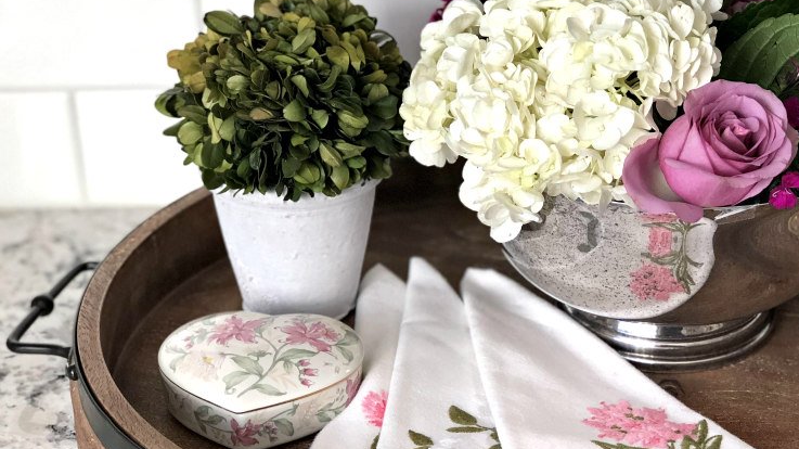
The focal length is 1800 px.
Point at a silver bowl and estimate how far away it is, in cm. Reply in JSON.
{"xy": [680, 272], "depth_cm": 95.2}
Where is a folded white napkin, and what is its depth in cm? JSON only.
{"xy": [590, 419], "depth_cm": 95.3}
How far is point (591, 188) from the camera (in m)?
0.910
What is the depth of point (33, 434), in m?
0.988
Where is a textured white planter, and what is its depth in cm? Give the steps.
Pixel: (297, 248)
Endpoints: (226, 248), (364, 248)
Size in pixels = 364 − 226 = 138 px
Real size ≈ 7.9 cm
Depth = focal length × real size ÷ size in pixels = 1800 × 7.9 ÷ 138 = 103.0 cm
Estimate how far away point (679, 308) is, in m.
0.979
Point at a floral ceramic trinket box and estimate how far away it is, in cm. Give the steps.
Pixel: (260, 376)
Endpoints: (163, 381), (360, 370)
Size in pixels = √((360 − 163)² + (381 − 370)²) = 197 px
Real size ≈ 10.3 cm
Depth = focal length × real size ÷ size in pixels = 1800 × 10.3 ÷ 197 = 94.1 cm
